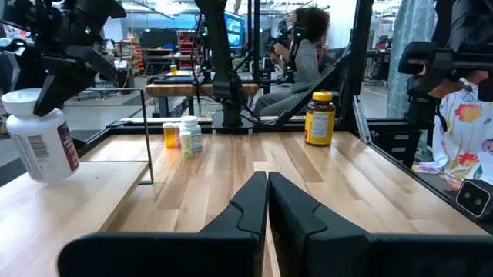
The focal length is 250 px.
Prompt: Based on this wrist cam shot, is the white bottle at pixel (40, 134) left of where the TCP is now?
Response: yep

Prompt: Based on this wrist cam shot, is the white cap at pixel (19, 100) left of where the TCP is now?
Response: yep

